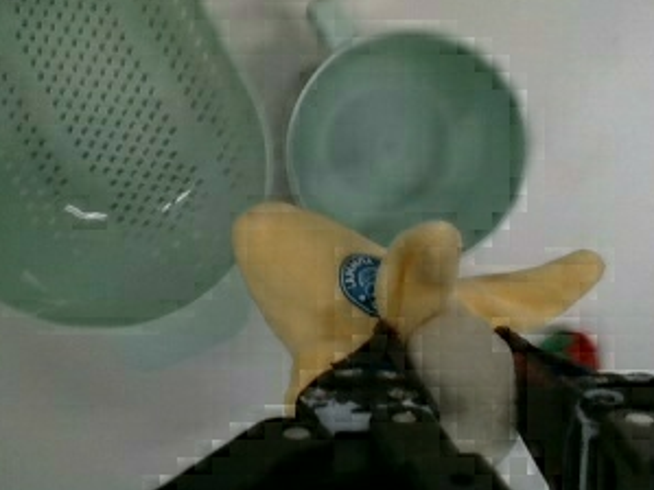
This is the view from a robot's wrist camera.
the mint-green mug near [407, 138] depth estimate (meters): 0.400
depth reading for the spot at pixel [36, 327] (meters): 0.403
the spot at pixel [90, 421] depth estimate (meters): 0.395
